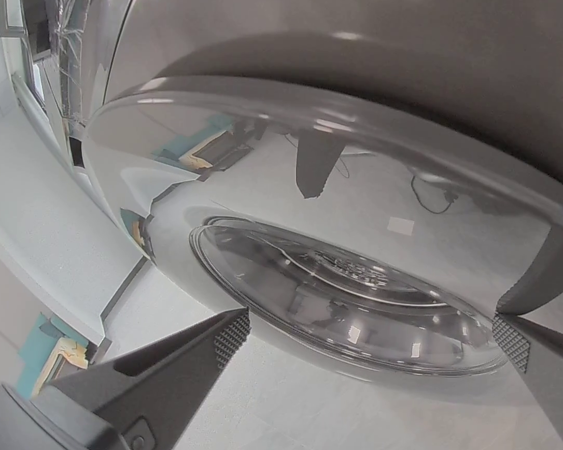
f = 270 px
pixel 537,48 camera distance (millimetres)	28
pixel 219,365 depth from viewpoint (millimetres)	103
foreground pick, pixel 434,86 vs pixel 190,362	pixel 434,86
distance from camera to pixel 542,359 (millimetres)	54
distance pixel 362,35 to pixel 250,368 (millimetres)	530
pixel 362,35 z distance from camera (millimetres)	48
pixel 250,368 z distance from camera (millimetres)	478
